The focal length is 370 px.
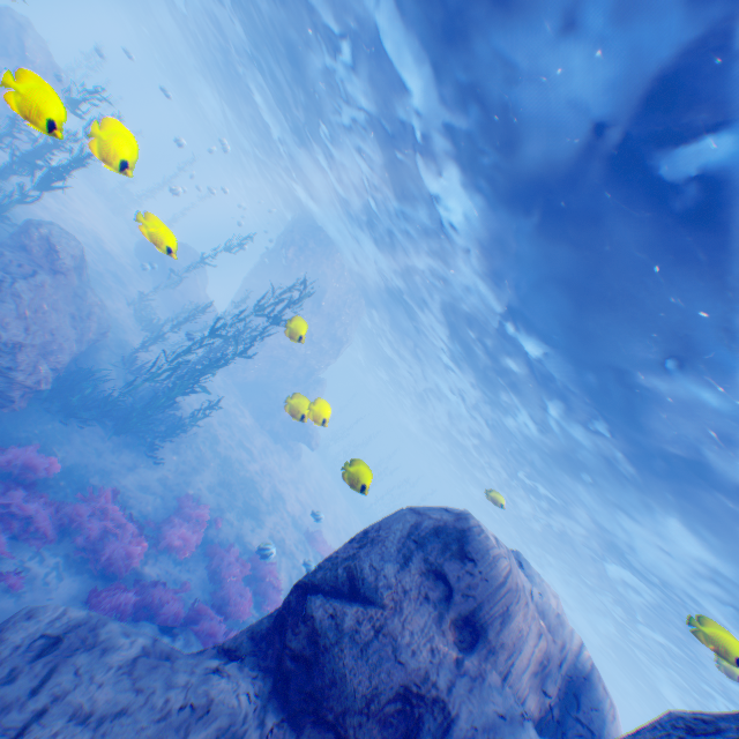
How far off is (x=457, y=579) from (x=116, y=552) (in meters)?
8.77

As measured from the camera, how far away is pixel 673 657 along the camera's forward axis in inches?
877

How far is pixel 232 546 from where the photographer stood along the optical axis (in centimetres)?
1268

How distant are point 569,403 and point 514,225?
7340 mm

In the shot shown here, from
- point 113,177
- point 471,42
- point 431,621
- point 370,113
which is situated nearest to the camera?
point 431,621

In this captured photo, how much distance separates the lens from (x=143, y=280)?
83.1ft

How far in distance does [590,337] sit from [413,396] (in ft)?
99.7

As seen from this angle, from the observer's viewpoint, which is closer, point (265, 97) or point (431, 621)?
point (431, 621)

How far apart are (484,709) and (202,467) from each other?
550 inches

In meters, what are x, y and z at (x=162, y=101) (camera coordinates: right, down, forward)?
(-38.95, -50.45, 69.44)

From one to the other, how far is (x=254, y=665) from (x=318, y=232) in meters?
27.7

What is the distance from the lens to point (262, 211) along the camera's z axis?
4991 cm

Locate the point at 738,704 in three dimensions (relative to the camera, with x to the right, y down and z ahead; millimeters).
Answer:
(18471, 16795, 18500)

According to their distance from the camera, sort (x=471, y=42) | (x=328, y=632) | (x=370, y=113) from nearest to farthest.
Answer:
(x=328, y=632), (x=471, y=42), (x=370, y=113)

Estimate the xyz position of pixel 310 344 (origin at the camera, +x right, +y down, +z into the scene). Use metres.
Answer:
(-4.95, -2.06, 30.73)

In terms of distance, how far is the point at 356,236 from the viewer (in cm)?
2306

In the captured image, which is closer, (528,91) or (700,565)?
(528,91)

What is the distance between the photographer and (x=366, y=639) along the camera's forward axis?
4.95 m

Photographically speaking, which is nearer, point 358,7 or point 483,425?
point 358,7

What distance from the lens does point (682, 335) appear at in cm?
823

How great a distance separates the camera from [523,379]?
16062 millimetres

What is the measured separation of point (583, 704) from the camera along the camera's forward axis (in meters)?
5.75

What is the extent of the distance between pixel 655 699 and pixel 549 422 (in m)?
37.2
